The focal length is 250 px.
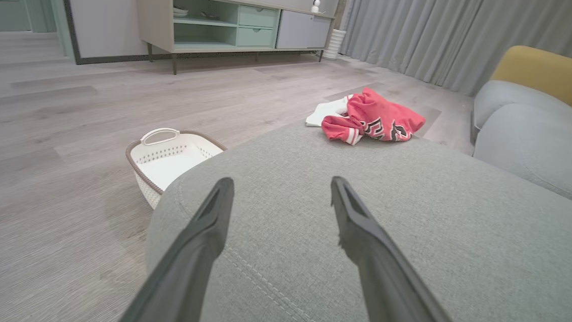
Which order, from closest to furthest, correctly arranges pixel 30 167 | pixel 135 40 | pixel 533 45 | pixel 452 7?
pixel 30 167 → pixel 135 40 → pixel 533 45 → pixel 452 7

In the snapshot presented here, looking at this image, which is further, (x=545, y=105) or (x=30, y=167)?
(x=545, y=105)

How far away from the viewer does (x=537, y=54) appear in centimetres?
212.1

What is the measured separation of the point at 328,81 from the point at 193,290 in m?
2.433

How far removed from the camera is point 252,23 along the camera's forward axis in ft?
6.374

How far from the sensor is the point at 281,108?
59.45 inches

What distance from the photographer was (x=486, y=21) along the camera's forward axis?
2821 millimetres

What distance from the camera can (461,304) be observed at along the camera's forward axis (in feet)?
0.672

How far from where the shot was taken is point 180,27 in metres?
1.813

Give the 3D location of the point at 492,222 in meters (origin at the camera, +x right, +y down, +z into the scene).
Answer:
(0.244, 0.073, 0.287)

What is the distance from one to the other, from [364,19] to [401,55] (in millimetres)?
766

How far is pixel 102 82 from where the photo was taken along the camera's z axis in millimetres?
1338

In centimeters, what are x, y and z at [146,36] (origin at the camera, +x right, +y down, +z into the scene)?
(-94.6, -85.1, 163.8)

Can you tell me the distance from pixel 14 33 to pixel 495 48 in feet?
15.806

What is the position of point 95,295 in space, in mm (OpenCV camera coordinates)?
(-386, 272, 470)

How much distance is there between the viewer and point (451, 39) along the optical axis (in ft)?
10.053

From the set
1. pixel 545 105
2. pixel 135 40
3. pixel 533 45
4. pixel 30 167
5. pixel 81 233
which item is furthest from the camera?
pixel 533 45

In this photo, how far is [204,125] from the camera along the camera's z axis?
1.152 m

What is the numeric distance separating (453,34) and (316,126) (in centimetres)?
360.8

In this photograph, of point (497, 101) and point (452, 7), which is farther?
point (452, 7)

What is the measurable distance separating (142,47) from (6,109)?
100.5 cm

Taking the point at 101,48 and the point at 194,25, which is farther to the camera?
the point at 194,25

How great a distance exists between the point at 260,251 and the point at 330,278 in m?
0.069
